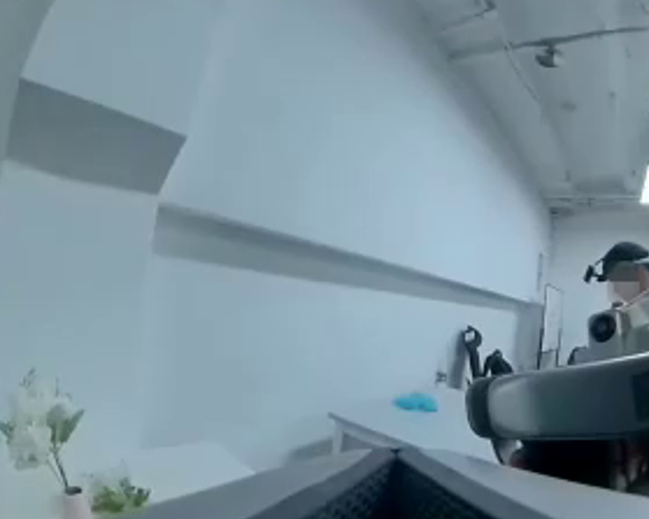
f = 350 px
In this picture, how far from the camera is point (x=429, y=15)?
approx. 187.6 centimetres
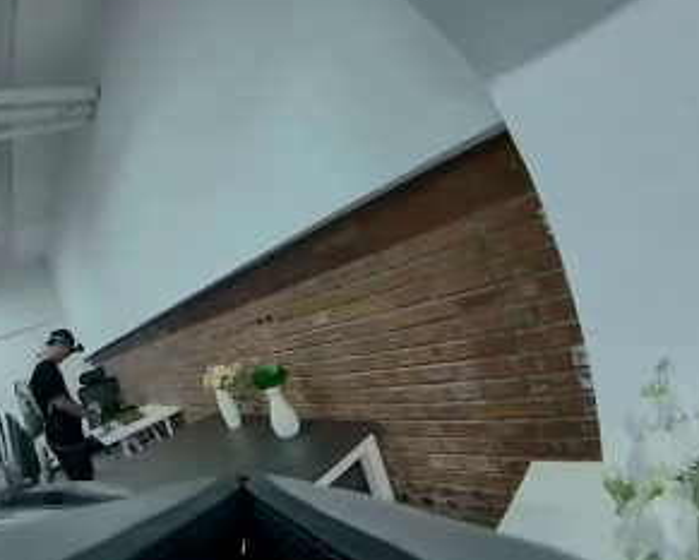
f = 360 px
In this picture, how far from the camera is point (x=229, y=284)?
approx. 150.9 centimetres
